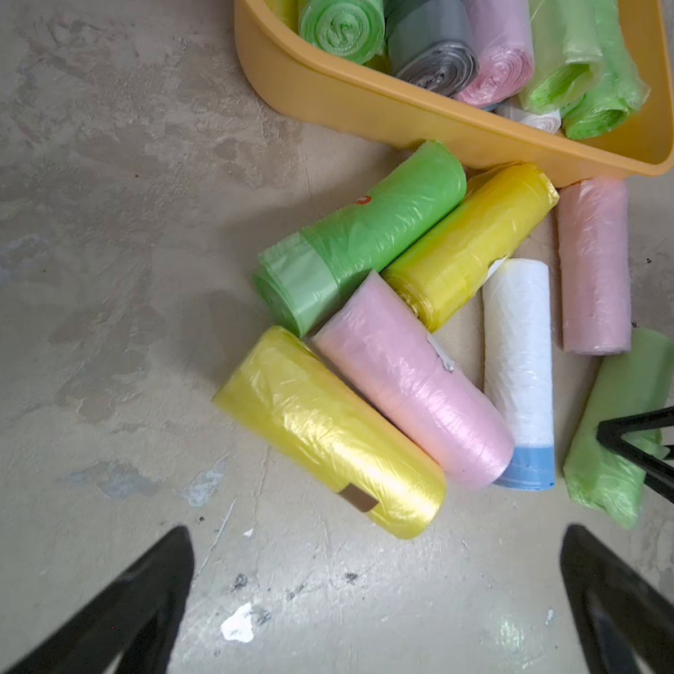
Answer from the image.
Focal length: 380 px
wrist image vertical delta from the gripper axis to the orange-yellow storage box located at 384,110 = 9.4 cm up
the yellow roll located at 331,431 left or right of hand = Left
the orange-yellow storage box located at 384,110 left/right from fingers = 0.3 cm to the right
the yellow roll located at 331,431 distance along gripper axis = 8.0 cm
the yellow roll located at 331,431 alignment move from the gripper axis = 2.4 cm to the left / 3.7 cm down
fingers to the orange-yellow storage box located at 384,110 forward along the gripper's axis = 17.5 cm
